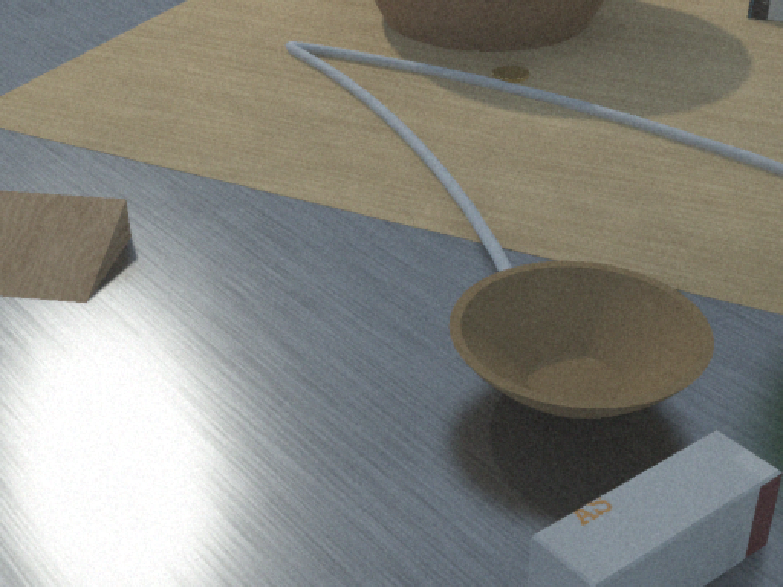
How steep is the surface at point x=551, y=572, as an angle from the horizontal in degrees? 90°
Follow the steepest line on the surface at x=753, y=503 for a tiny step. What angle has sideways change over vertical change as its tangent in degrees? 0°
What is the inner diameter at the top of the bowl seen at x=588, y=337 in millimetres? 79 millimetres
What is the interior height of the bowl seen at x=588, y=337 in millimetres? 22 millimetres
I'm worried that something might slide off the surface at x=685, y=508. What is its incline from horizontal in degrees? 0°
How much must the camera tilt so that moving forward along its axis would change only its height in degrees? 58°
